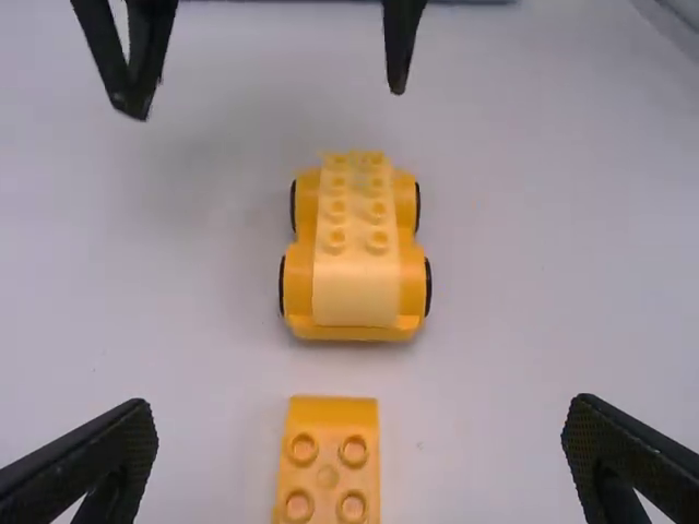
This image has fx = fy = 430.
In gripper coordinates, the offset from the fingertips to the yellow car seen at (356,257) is zero centimetres left, one centimetre up and seven centimetres forward.
